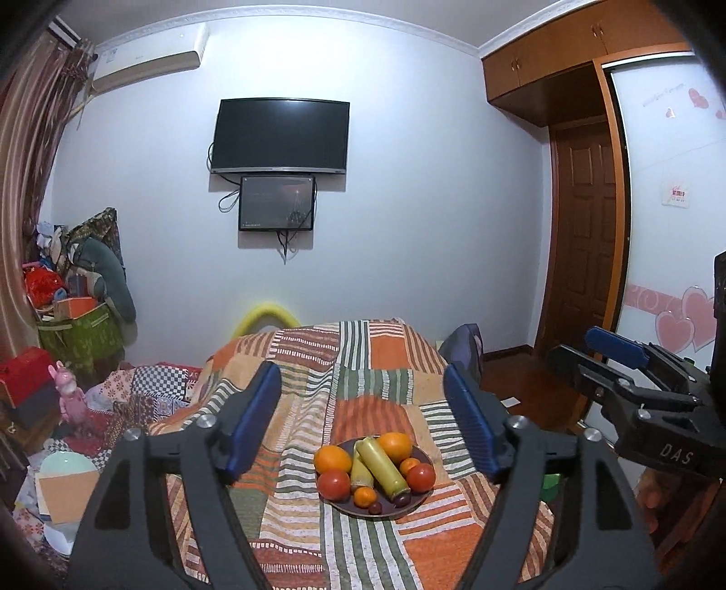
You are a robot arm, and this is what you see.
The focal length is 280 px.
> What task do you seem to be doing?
The open gripper is facing a dish of fruit and vegetables, so I may be about to pick up or have just placed one of the items.
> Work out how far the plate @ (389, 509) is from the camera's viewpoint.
The plate @ (389, 509) sits about 1 foot away.
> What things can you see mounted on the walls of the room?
There is an air conditioner, a large dark screen and a smaller dark screen below it.
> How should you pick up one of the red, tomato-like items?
Close the gripper gently around its sides and lift it slowly so it doesn't get squashed or bruised.
